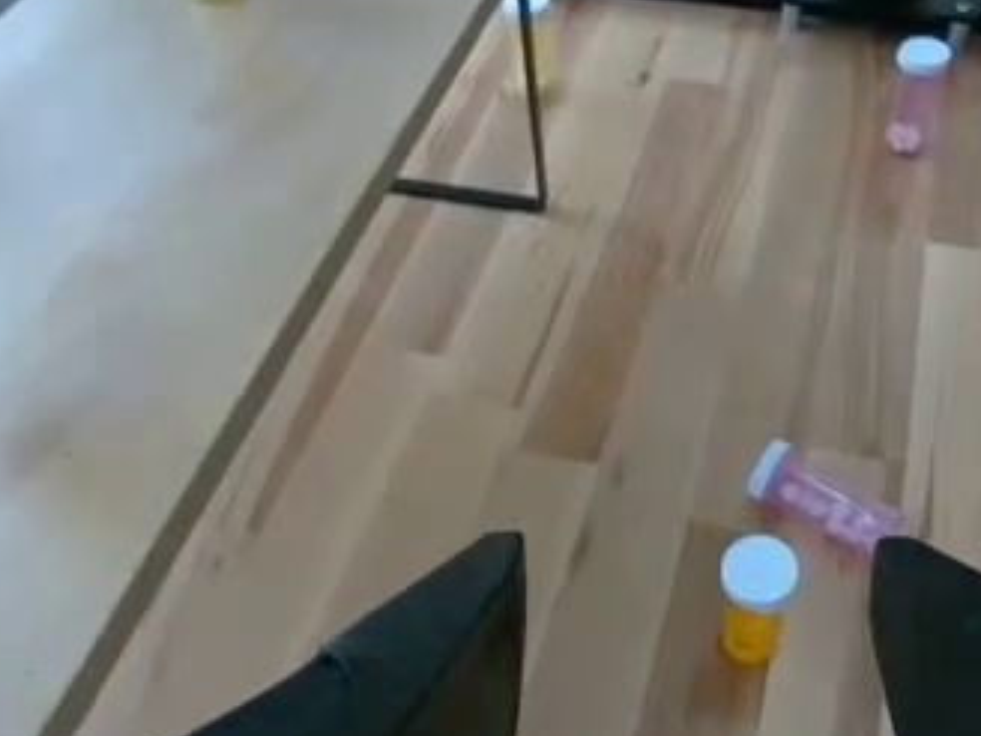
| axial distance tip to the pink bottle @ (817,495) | 28.1 cm |
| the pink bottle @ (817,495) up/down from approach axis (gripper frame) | Down 11.8 cm |
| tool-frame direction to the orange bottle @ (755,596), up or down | Down |
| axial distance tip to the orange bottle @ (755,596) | 19.5 cm |
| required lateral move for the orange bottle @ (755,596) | Right |
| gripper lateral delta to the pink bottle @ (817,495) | Right 6.9 cm |
